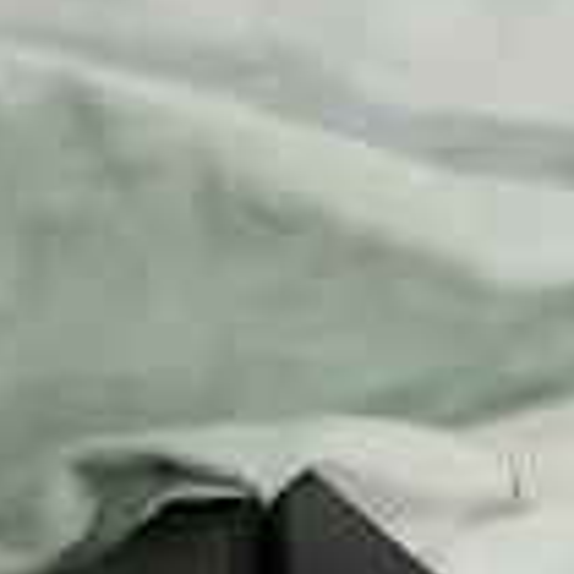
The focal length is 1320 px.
Q: does the surface at (57, 41) exceed 400mm in distance from the camera
A: No.
Q: Tell me which of the surface at (210, 62) and the surface at (429, 123) is more distant from the lens.
A: The surface at (429, 123).
Q: distance from camera to the surface at (511, 106)? (in millimetres) No need to be exact.
A: 350mm.
Q: is the surface at (440, 62) further away than 600mm from cam
A: No.
Q: The surface at (150, 35) vs the surface at (374, 112), which is nearer the lens?
A: The surface at (150, 35).
Q: How long would a straight line from the surface at (150, 35) to the surface at (429, 123) be? (in millimetres) No need to be exact.
A: 102mm.
Q: Estimate how far the surface at (374, 112) lies from the surface at (210, 62) in the physical scene. (in millimetres) No need to be exact.
A: 60mm.
